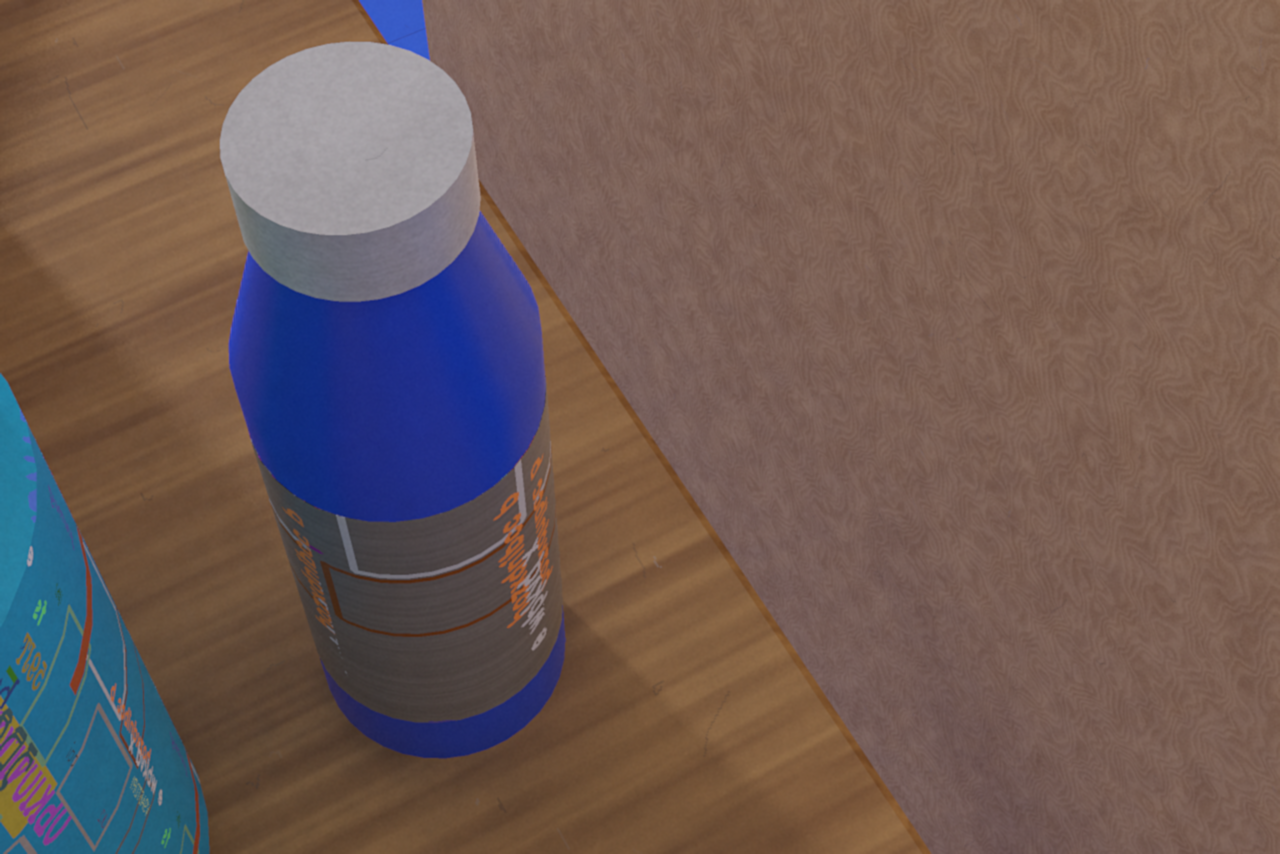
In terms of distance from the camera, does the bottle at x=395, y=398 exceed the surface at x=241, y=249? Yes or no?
no
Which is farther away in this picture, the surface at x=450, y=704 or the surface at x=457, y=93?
the surface at x=450, y=704
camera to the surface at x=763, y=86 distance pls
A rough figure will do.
about 34 inches
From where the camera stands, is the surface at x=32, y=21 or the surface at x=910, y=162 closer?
the surface at x=32, y=21
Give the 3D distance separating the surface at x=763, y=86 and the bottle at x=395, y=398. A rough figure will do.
about 25 inches
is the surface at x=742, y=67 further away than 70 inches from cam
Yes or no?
no
